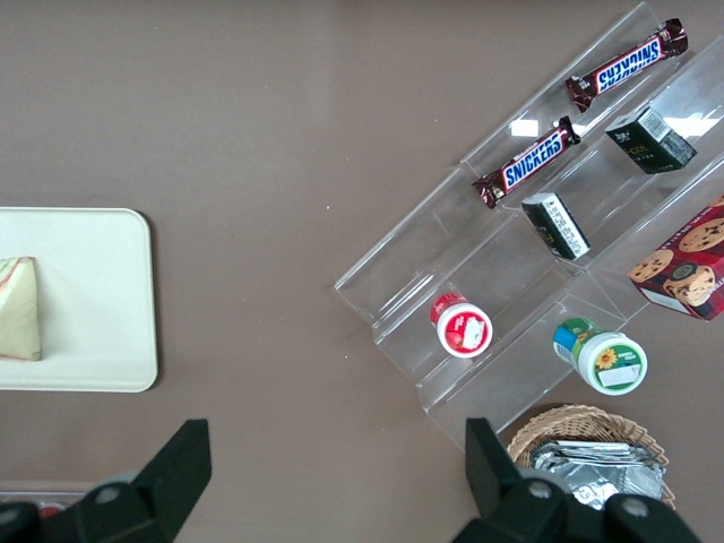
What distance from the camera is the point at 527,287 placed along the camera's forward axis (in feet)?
1.982

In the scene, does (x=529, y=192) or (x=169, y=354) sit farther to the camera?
(x=169, y=354)

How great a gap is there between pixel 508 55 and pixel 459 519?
2.105 feet

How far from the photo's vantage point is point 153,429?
2.148 ft

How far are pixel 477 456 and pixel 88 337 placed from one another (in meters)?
0.663

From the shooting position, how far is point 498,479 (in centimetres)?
10.7

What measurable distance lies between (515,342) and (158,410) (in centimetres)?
50.2

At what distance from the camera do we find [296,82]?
57.5 centimetres

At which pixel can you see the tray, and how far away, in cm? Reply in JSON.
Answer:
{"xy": [91, 294], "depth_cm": 62.4}

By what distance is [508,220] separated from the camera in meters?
0.574

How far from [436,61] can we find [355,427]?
50.4cm

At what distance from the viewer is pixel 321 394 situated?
2.082ft

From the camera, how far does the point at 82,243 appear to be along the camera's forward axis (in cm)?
61.4

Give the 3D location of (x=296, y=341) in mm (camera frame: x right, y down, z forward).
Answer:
(-100, 102, 625)

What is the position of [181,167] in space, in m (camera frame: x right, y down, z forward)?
(-0.248, -0.133, 0.596)

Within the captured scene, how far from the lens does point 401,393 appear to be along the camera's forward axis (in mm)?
632

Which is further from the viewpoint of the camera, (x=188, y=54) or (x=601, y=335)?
(x=188, y=54)

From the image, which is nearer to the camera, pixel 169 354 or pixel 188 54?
pixel 188 54
